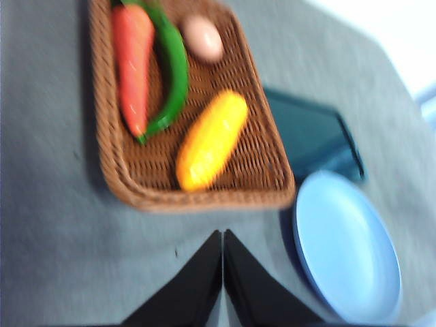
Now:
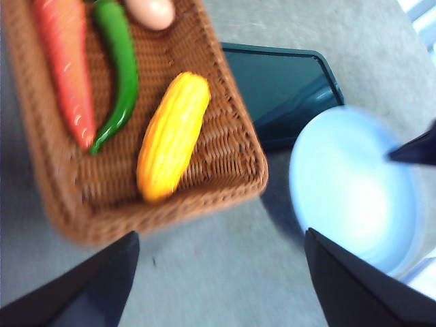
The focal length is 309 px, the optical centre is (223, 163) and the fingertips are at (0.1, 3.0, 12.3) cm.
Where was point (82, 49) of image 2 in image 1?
[146, 56]
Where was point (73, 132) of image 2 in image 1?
[129, 119]
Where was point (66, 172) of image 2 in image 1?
[121, 147]
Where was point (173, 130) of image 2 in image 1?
[213, 132]
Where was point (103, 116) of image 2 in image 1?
[152, 114]
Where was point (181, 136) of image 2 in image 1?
[220, 139]
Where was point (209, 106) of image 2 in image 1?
[245, 121]
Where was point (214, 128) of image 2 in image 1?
[246, 142]
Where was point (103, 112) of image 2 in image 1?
[152, 111]
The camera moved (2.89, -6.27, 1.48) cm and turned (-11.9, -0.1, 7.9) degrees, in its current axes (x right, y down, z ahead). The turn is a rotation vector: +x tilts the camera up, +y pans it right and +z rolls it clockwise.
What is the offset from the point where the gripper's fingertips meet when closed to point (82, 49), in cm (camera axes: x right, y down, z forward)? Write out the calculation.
In image 1: (146, 56)
Lens distortion: small
Corrected for the turn = (146, 56) rotated by (11.9, 0.1, -7.9) degrees = (119, -9)
Shift in y = -9 - 49 = -58 px
Pixels from centre = -9 - 163 = -172 px
Depth = (focal length * move down - pixels from centre * move ahead) / shift = (309 * (-6.27) - (-172) * 1.48) / (-58) = (-1937.43 - (-254.56)) / (-58) = -1682.87 / (-58) = 29.0 cm
Right of the camera = (x - centre x) * depth / focal length = (82 - 223) * 29.0 / 309 = -13.2 cm
Down from the camera = (y - centre y) * depth / focal length = (49 - 163) * 29.0 / 309 = -10.7 cm
Offset = (right, down, depth) - fingertips = (-13.2, -10.7, 29.0) - (0.1, 3.0, 12.3) = (-13.3, -13.7, 16.7) cm
If I closed now, would that point be between the fingertips? no
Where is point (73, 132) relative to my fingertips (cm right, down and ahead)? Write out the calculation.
In image 1: (129, 119)
Lens distortion: small
Corrected for the turn = (129, 119) rotated by (11.9, 0.1, -7.9) degrees = (115, 65)
Shift in y = 65 - 132 = -67 px
Pixels from centre = 65 - 163 = -98 px
Depth = (focal length * move down - pixels from centre * move ahead) / shift = (309 * (-6.27) - (-98) * 1.48) / (-67) = (-1937.43 - (-145.04)) / (-67) = -1792.39 / (-67) = 26.8 cm
Right of the camera ≈ -12.9 cm
Down from the camera ≈ -2.7 cm
Offset = (right, down, depth) - fingertips = (-12.9, -2.7, 26.8) - (0.1, 3.0, 12.3) = (-13.0, -5.7, 14.5) cm
If I closed now, would that point be between the fingertips? no
